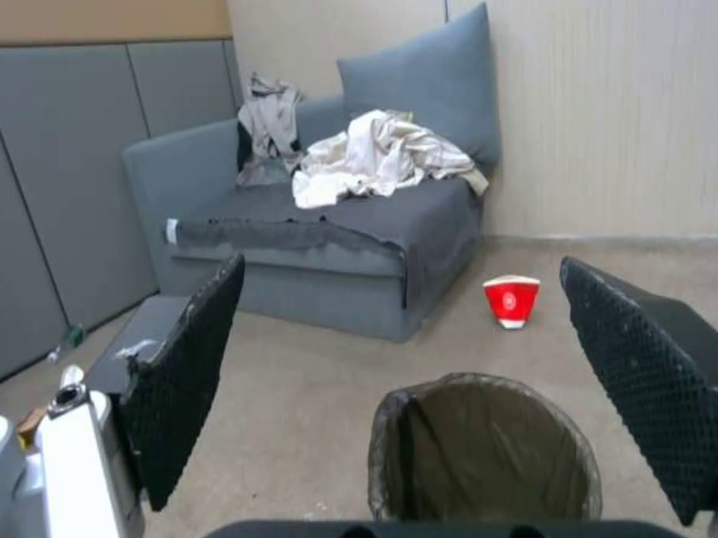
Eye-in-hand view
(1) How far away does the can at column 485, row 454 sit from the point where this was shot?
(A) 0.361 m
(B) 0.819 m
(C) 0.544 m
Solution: (C) 0.544 m
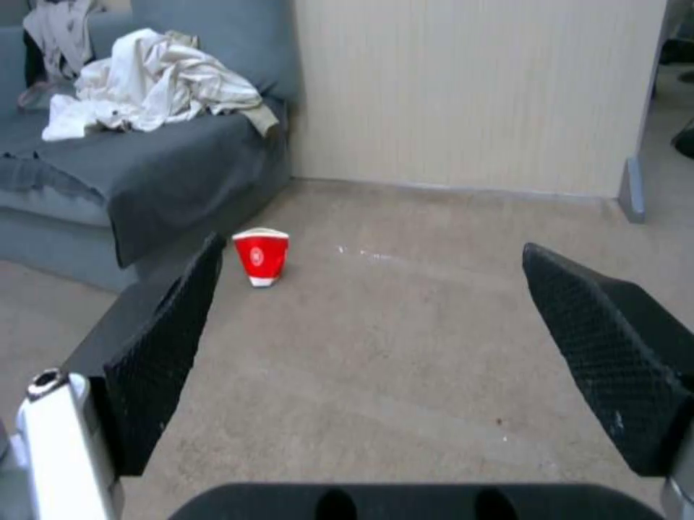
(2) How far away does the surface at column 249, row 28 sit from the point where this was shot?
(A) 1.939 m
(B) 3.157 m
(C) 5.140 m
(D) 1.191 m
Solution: (D) 1.191 m
